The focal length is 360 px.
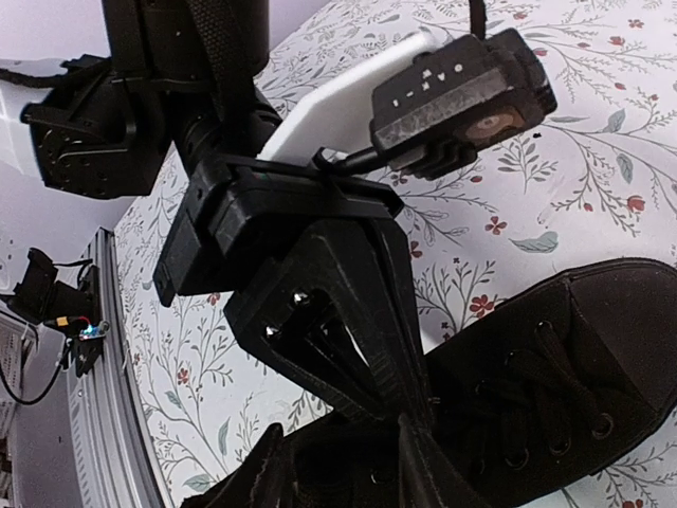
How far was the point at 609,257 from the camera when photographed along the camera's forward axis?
0.154 metres

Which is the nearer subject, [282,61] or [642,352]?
[642,352]

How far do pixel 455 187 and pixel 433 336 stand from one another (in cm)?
9.9

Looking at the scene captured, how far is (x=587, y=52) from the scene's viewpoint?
215 mm

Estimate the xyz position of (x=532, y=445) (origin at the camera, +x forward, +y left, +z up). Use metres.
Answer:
(0.100, -0.066, -0.067)

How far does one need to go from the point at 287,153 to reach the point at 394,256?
2.02 inches

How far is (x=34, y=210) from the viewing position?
19.61 inches

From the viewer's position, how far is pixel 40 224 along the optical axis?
518 mm

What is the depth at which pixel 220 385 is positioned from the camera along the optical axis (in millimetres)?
249

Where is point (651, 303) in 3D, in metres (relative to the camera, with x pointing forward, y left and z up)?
(0.102, -0.120, -0.020)

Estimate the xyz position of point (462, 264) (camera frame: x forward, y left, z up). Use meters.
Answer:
(0.199, -0.071, -0.007)

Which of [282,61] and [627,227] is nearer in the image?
[627,227]

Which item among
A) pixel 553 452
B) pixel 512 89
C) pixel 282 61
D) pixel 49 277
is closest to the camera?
pixel 512 89

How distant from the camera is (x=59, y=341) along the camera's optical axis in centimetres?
48.5

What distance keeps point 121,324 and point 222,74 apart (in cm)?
36.7

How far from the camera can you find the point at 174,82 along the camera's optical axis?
0.130 m

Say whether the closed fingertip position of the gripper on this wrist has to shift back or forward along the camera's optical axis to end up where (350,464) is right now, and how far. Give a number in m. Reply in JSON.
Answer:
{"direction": "forward", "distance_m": 0.023}

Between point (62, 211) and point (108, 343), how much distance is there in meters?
0.341

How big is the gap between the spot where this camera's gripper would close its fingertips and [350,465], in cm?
3.4

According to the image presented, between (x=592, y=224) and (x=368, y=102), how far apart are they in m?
0.147

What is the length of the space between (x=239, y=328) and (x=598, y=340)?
13.8cm

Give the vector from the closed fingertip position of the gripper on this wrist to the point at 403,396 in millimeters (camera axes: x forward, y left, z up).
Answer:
(13, -19, 7)

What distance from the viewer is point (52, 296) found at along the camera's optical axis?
37.6cm

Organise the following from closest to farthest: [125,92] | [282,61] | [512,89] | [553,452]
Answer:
1. [512,89]
2. [553,452]
3. [125,92]
4. [282,61]

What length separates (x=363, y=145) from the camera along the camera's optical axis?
12.8 cm

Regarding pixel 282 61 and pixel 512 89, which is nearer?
pixel 512 89

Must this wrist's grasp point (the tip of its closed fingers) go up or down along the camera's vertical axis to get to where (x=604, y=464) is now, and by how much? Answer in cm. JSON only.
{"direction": "down", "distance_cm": 2.8}
